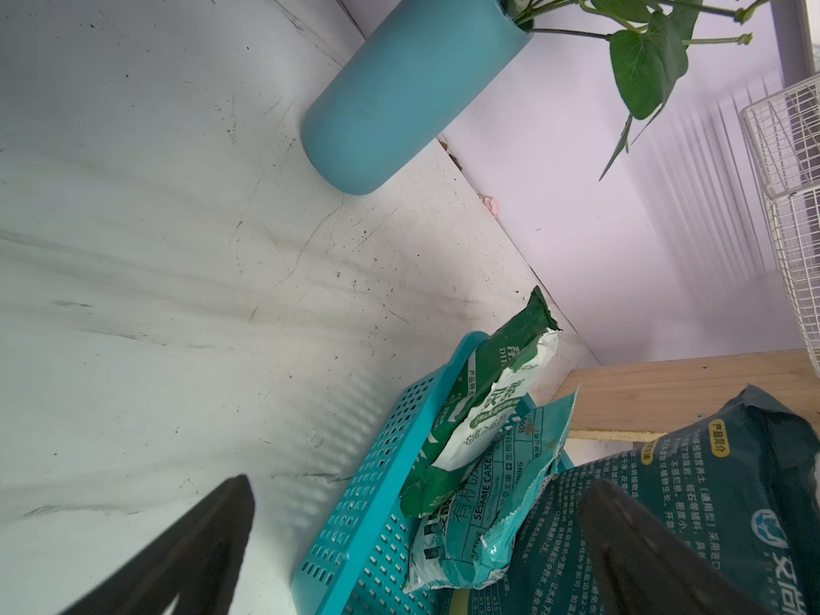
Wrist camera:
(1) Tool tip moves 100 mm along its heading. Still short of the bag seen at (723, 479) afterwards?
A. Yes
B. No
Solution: B
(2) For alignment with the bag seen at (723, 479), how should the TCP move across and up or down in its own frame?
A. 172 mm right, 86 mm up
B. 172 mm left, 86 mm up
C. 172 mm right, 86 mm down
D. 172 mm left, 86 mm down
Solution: C
